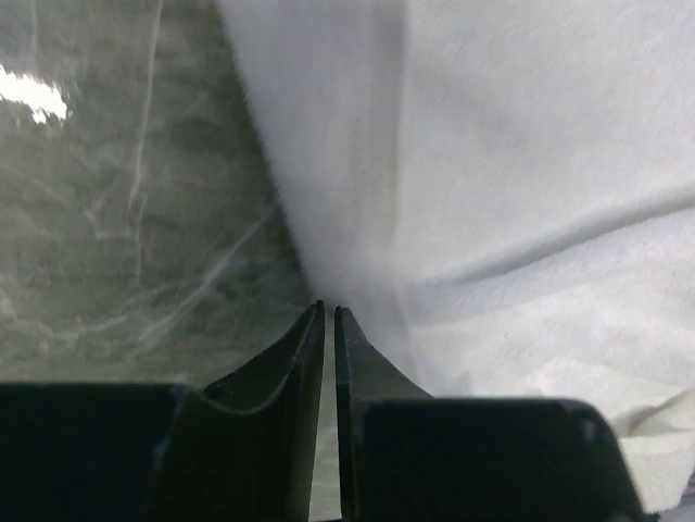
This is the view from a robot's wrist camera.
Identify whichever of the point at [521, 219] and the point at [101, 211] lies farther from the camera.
The point at [521, 219].
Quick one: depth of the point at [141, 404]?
~3 centimetres.
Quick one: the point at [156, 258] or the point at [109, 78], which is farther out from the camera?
The point at [156, 258].
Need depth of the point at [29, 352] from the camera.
~13 centimetres.
